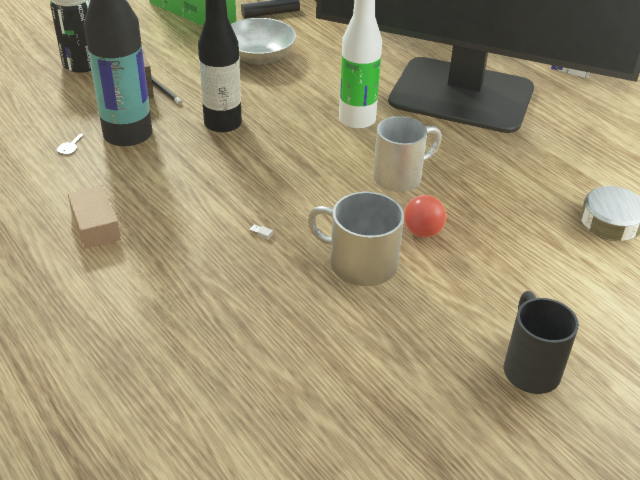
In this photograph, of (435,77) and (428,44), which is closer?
(435,77)

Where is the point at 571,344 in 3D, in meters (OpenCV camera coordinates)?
(0.270, 0.112, 0.908)

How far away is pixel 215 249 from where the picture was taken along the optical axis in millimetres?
1114

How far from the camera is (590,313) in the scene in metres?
1.044

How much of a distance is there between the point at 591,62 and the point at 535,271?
395 mm

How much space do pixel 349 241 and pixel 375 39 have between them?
14.62 inches

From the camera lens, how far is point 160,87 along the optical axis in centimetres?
139.9

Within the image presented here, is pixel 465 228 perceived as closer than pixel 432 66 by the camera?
Yes

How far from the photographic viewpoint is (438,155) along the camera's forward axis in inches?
50.63

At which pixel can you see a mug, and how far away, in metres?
(535, 354), 0.908 metres

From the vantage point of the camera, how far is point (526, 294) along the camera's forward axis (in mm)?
964

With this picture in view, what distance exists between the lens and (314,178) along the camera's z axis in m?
1.235

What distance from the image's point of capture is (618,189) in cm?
117.6

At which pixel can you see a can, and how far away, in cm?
(612, 213), 113.6 cm

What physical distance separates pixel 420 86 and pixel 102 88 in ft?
1.714

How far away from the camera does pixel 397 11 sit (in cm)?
135.8

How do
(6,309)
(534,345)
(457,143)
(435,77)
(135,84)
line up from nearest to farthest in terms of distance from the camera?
1. (534,345)
2. (6,309)
3. (135,84)
4. (457,143)
5. (435,77)

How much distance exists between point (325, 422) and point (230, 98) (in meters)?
0.572

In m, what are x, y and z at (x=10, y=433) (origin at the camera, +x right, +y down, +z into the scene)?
(-0.326, 0.204, 0.890)
